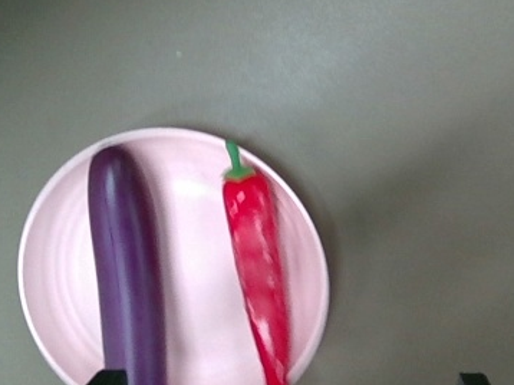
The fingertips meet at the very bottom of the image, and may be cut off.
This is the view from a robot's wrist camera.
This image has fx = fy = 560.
Looking at the gripper, is the purple eggplant at 122,227 off to its left or its right?
left
fingertips to the purple eggplant at 122,227, forward component along the gripper's pointing direction only, in cm?
16.5
In 3D, how far are the fingertips from the red chili pepper at 247,194, in cm?
18.4
What's the range from the camera to the pink plate at 216,371, in cm?
38.2
